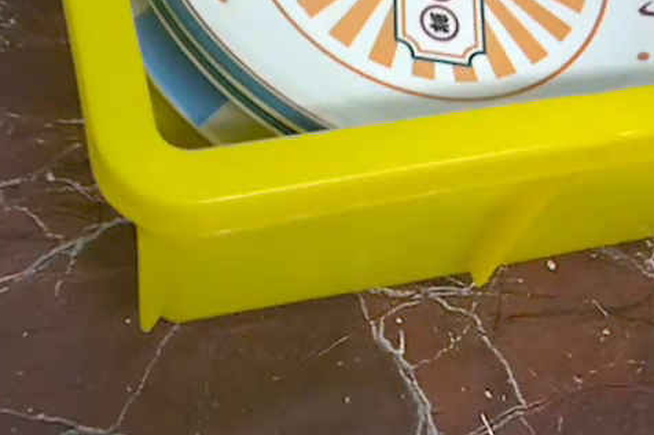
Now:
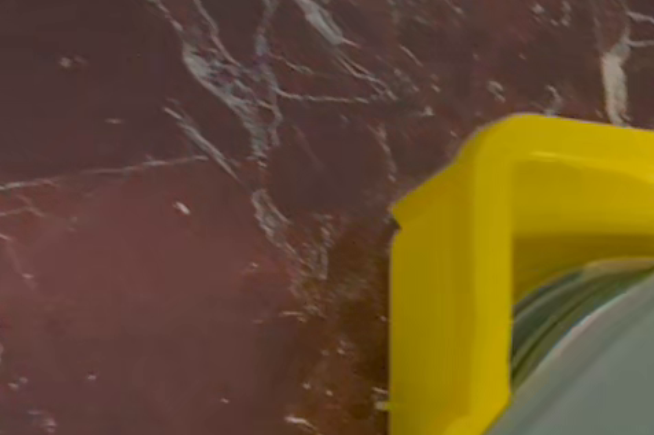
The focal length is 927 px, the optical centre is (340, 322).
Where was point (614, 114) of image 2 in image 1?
out of view
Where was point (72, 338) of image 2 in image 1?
out of view
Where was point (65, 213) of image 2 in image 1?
out of view
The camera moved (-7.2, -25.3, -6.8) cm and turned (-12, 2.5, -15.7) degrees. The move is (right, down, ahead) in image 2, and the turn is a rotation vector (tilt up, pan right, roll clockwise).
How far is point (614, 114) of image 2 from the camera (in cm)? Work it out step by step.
In image 1: out of view, so can't triangulate
Depth ≈ 38.2 cm
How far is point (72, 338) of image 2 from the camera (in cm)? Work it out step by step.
In image 1: out of view, so can't triangulate
Depth ≈ 30.7 cm
